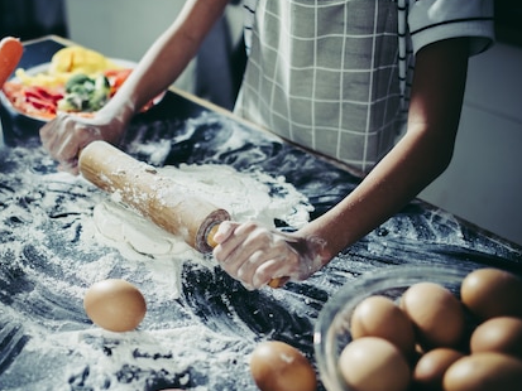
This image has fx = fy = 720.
Input: Can you tell how far the scrap of dough is from the camera?
A: 17.0 inches
B: 28.4 inches
C: 47.7 inches
D: 10.1 inches
Output: B
Input: I'm wondering how far the brown egg at x=497, y=390 is from the scrap of dough at x=210, y=189.
A: 14.2 inches
B: 58.8 inches
C: 119.6 inches
D: 28.9 inches
Output: A
Input: Please tell me whether the bowl of chopped vegetables at x=65, y=85 or the rolling pin at x=154, y=196 is farther from the camera.
A: the bowl of chopped vegetables
B: the rolling pin
Output: A
Input: What's the distance between the bowl of chopped vegetables at x=65, y=85 and the rolling pin at x=154, y=196?
A: 12.7 inches
B: 26.0 inches
Output: A
